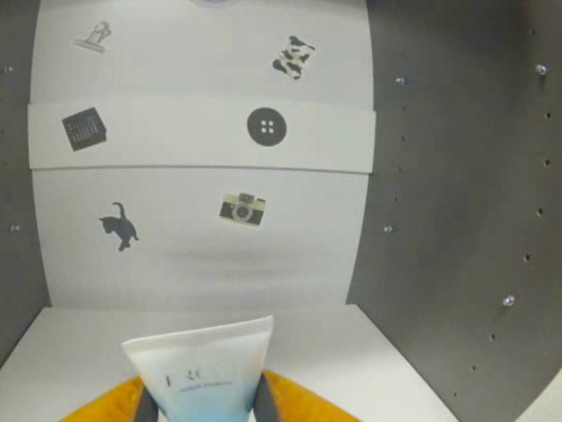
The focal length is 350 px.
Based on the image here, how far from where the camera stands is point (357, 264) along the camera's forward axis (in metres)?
0.377

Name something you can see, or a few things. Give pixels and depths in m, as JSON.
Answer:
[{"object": "cat", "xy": [119, 226], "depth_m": 0.303}]

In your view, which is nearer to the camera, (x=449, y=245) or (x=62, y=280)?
(x=449, y=245)

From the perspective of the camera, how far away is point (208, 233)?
328mm

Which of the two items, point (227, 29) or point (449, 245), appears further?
point (227, 29)

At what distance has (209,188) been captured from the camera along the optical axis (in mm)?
321

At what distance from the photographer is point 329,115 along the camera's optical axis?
0.341m

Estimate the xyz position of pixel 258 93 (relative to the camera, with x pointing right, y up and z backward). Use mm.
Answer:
(-17, 131, -319)

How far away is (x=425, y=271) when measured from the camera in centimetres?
26.5

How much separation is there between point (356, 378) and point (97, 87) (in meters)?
0.373

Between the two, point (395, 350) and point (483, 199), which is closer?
point (483, 199)

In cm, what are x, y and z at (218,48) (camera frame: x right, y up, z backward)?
(-5.1, 18.4, -30.1)

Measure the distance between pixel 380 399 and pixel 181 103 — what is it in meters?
0.333

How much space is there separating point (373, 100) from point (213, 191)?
0.664 ft

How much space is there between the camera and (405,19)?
0.863 feet

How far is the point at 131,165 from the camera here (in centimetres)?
29.7

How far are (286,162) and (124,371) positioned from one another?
25.9 cm

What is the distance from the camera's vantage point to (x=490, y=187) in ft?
0.652
